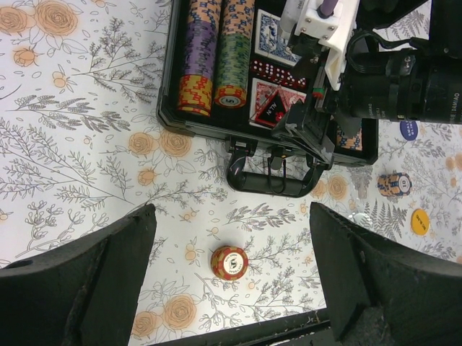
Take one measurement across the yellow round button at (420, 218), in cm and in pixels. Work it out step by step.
Real size ≈ 4.7 cm
Edge pixels: (420, 209), (420, 234)
Apparent size = 234 - 209 = 25 px
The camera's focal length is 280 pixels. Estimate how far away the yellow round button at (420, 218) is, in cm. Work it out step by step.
Distance = focal length * real size / apparent size = 280 * 4.7 / 25 = 52.6 cm
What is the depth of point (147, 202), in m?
0.325
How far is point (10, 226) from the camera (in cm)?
26.9
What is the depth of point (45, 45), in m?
0.296
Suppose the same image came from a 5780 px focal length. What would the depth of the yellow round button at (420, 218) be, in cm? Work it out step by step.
Distance = focal length * real size / apparent size = 5780 * 4.7 / 25 = 1086.6 cm
